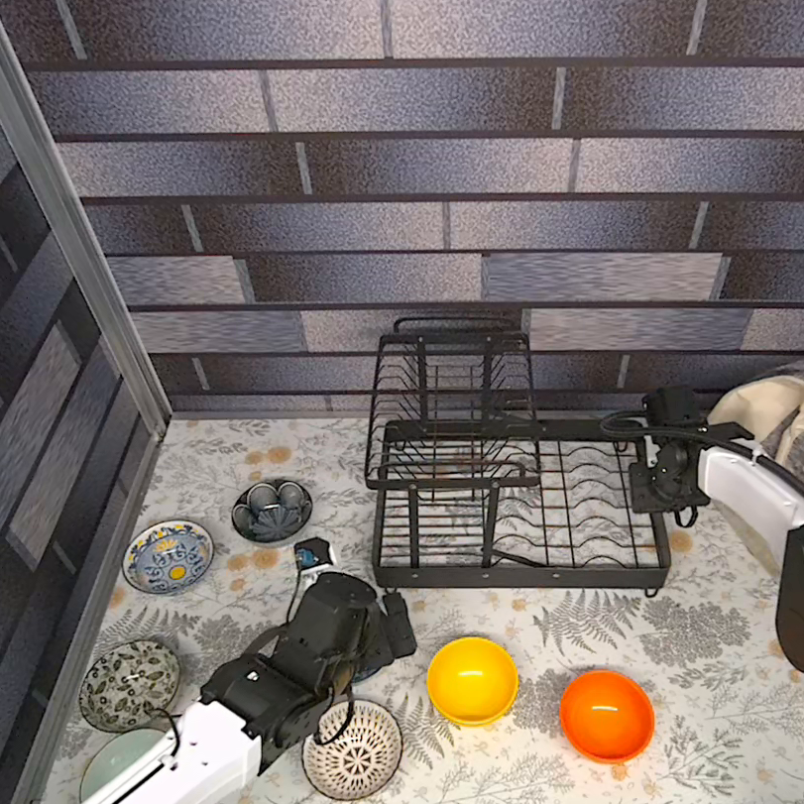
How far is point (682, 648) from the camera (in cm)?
96.5
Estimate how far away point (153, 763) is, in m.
0.506
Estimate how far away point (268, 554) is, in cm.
106.1
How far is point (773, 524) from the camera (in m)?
0.661
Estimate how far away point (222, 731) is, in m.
0.540
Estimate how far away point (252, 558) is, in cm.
105.6
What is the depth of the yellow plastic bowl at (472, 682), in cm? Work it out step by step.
Real size ≈ 11.5 cm
Edges: (426, 682), (518, 682)
Size in the image = 518 − 426 = 92 px
Focal length ≈ 720 px
Distance = focal length × real size / size in the image = 720 × 11.5 / 92 = 90.0 cm
